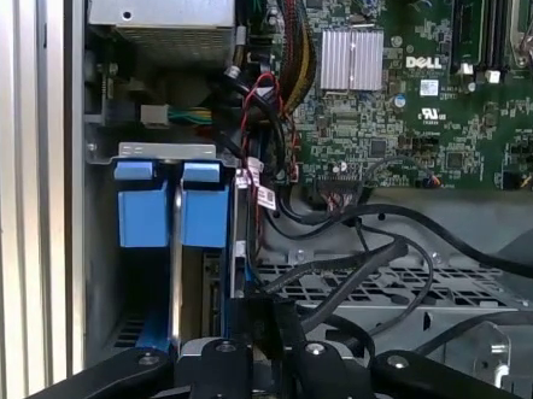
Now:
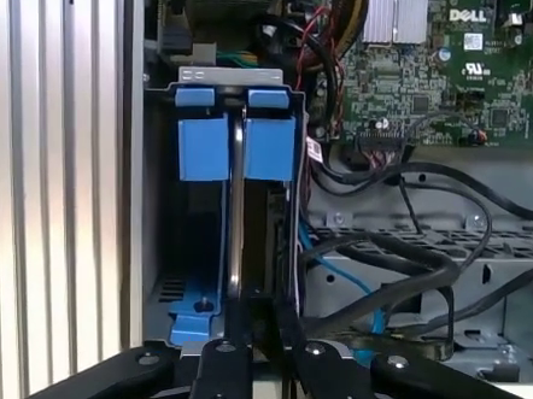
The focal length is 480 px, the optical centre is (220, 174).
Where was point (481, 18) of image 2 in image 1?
[437, 65]
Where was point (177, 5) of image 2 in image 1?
[126, 74]
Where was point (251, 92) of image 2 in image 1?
[186, 166]
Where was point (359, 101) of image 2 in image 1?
[319, 145]
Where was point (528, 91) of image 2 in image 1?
[483, 135]
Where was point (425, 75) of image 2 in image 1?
[382, 120]
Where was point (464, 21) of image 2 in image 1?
[421, 67]
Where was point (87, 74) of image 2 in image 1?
[59, 117]
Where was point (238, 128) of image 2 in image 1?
[178, 194]
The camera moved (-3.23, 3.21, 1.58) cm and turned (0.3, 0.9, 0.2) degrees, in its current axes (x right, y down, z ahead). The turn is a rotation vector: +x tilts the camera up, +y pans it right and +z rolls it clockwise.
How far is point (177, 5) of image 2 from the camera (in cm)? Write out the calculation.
Match in image 1: (126, 74)
Lens distortion: small
With the camera's turn undone = (126, 74) rotated by (-0.3, -0.9, -0.2) degrees = (118, 77)
Shift in y = 77 - 5 = 72 px
Pixels from centre = 77 - 174 = -97 px
Depth = (focal length * move down - pixels from centre * move ahead) / shift = (480 * 3.21 - (-97) * 1.58) / 72 = (1540.8 - (-153.26)) / 72 = 1694.06 / 72 = 23.5 cm
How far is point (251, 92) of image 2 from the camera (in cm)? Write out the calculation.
Match in image 1: (186, 166)
Lens distortion: small
With the camera's turn undone = (186, 166) rotated by (-0.3, -0.9, -0.2) degrees = (178, 169)
Shift in y = 169 - 92 = 77 px
Pixels from centre = 169 - 174 = -5 px
Depth = (focal length * move down - pixels from centre * move ahead) / shift = (480 * 3.21 - (-5) * 1.58) / 77 = (1540.8 - (-7.9)) / 77 = 1548.7 / 77 = 20.1 cm
